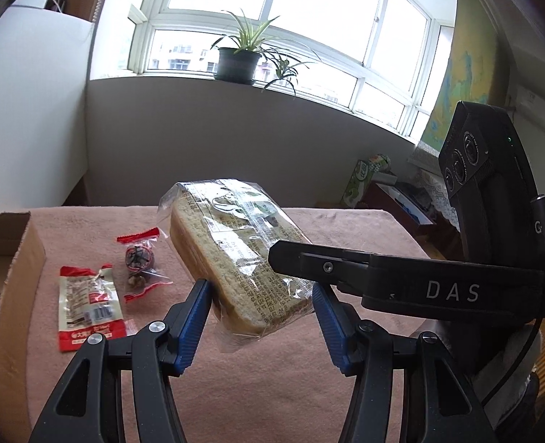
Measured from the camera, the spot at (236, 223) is 14.3 centimetres away.
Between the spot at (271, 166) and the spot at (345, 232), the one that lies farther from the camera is the spot at (271, 166).
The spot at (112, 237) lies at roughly 23.9 centimetres from the camera.
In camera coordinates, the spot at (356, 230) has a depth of 41.7 centimetres.
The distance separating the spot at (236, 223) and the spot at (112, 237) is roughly 21.0 centimetres.
